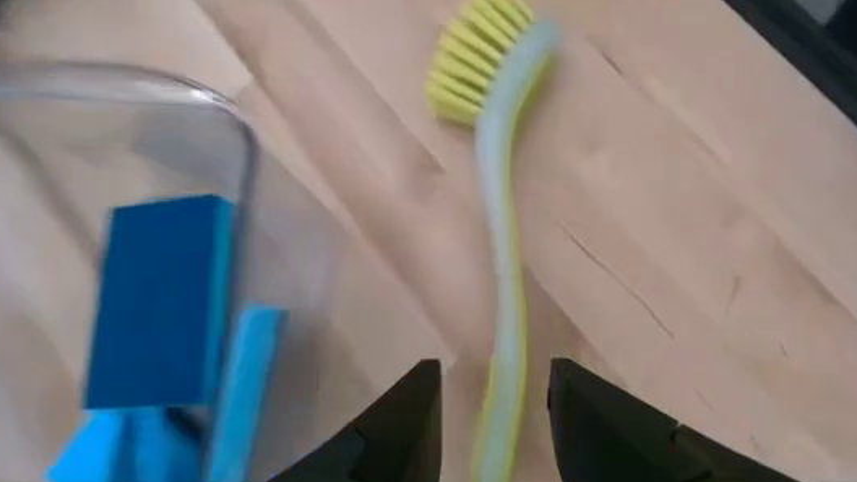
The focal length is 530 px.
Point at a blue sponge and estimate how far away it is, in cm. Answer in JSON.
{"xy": [166, 260], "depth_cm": 26.0}
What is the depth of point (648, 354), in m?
0.235
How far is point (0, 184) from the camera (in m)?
0.311
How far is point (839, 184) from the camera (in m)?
0.227
